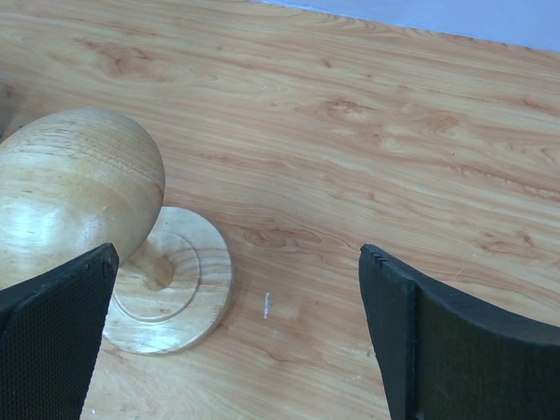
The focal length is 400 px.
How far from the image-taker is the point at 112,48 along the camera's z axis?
55.4cm

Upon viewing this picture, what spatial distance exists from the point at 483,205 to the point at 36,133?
1.397ft

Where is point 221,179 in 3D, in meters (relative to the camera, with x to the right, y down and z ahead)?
(-0.070, -0.036, 0.468)

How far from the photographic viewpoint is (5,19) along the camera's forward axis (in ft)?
1.93

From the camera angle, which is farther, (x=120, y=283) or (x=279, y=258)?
(x=279, y=258)

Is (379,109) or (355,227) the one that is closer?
(355,227)

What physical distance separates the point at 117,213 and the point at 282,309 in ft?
0.79

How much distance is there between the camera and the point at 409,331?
0.341 ft

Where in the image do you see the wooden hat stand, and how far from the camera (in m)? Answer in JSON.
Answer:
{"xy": [63, 192], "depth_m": 0.206}

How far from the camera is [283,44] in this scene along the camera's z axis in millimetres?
543

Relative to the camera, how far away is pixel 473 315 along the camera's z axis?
0.279ft

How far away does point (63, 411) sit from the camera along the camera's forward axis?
104 mm

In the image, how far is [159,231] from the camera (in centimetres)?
41.8

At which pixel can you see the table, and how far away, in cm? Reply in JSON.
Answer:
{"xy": [423, 122], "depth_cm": 48.9}

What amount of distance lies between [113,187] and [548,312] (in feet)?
1.35

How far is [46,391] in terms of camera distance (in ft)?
0.31

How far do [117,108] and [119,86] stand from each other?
0.04 metres

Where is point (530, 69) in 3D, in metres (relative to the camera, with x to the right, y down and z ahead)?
(0.310, -0.174, 0.511)
